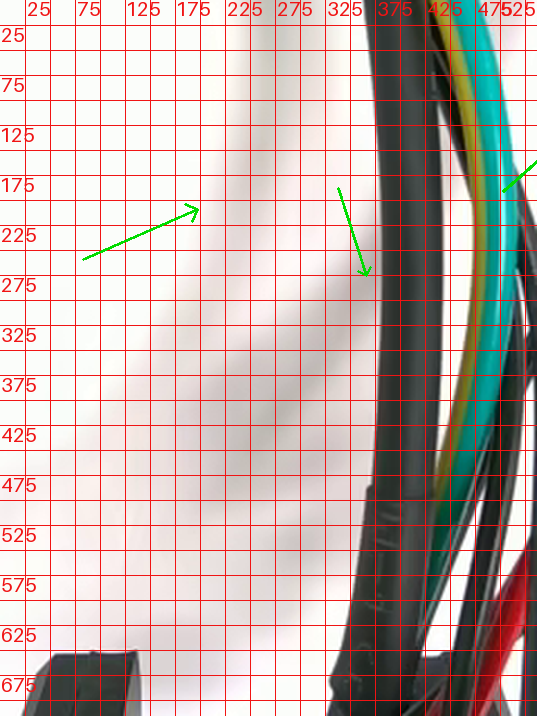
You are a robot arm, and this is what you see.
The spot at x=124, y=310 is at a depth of 11.3 cm.
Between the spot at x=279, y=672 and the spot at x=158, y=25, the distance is 9.7 cm.
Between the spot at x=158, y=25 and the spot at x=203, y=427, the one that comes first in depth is the spot at x=158, y=25.
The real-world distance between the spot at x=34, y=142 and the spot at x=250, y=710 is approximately 9.4 cm.
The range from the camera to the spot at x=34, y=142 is 10.4 cm.
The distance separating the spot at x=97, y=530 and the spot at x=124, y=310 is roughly 3.4 cm.
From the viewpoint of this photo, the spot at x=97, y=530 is 12.8 cm away.
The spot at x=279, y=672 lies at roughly 14.0 cm from the camera.
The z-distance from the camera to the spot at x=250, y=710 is 14.4 cm.
